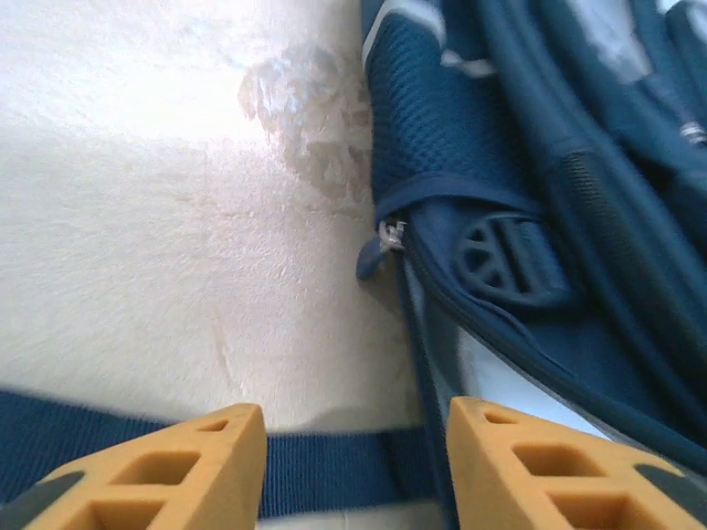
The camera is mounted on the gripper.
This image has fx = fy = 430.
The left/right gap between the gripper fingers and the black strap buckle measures 4.0 cm right.
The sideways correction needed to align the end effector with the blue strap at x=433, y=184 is 2.0 cm right.
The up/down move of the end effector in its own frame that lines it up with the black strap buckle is 2.1 cm up.
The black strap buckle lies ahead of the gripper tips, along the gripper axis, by 3.9 cm.
